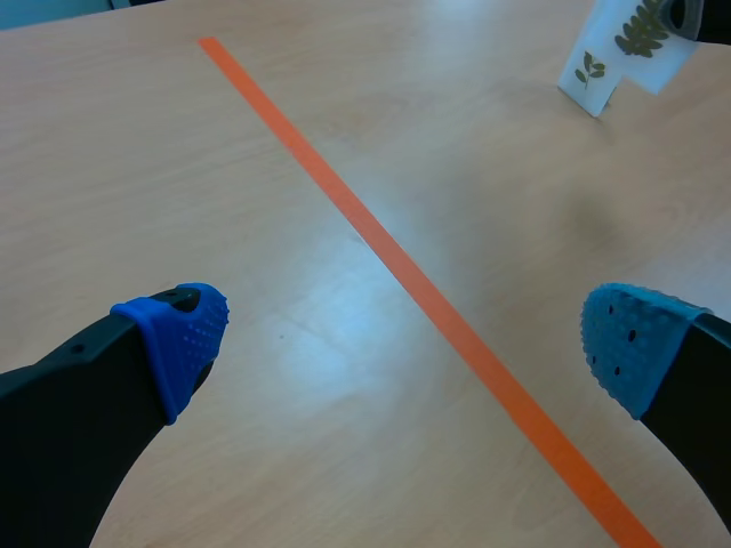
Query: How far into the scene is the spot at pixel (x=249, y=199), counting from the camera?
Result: Approximately 34.0 centimetres
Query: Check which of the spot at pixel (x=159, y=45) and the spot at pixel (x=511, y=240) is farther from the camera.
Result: The spot at pixel (x=159, y=45)
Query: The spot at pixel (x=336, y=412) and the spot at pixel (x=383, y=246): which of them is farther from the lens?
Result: The spot at pixel (x=383, y=246)
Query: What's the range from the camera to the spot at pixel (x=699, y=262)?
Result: Approximately 34.1 centimetres
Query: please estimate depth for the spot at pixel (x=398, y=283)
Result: Approximately 31.2 centimetres
